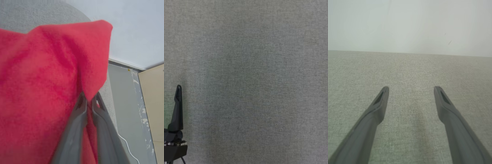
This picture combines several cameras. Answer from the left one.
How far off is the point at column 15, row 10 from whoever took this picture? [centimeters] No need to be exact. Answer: 17
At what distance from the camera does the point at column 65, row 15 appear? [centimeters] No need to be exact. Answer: 23
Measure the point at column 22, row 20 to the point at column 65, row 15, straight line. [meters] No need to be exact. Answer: 0.09
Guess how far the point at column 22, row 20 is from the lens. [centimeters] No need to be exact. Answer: 17
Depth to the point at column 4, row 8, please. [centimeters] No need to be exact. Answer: 16
